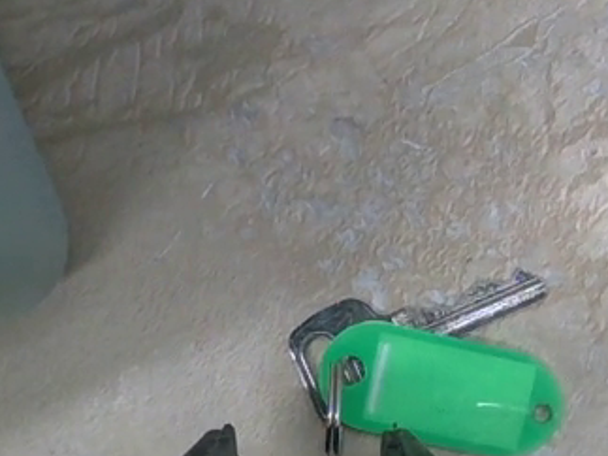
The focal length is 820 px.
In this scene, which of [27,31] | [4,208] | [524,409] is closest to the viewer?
[4,208]

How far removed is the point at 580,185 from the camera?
16.3 cm

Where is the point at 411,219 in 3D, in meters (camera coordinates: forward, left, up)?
(0.167, -0.022, 0.002)

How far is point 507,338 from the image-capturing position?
0.164m

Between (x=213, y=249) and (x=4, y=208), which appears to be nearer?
(x=4, y=208)

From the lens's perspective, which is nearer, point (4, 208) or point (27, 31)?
point (4, 208)

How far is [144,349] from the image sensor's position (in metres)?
0.173

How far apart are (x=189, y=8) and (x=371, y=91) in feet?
0.139

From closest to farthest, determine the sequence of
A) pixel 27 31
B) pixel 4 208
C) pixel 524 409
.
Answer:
pixel 4 208, pixel 524 409, pixel 27 31

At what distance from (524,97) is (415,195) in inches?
1.15

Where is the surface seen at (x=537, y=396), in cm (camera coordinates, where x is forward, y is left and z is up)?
(15.9, -4.6, -3.3)

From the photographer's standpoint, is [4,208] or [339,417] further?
[339,417]

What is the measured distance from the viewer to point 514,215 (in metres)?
0.165

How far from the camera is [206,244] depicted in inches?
6.80

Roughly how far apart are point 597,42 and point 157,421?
0.119 m

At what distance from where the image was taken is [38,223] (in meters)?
0.148

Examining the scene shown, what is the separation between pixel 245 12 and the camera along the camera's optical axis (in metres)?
0.174

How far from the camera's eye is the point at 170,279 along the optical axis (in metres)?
0.173

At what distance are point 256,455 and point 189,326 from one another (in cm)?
3.0

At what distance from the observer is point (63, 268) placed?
0.536ft

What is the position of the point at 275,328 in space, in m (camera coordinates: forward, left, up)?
(0.170, 0.006, -0.021)

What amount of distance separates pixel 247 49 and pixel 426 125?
0.040m

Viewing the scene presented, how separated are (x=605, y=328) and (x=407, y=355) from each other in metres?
0.040
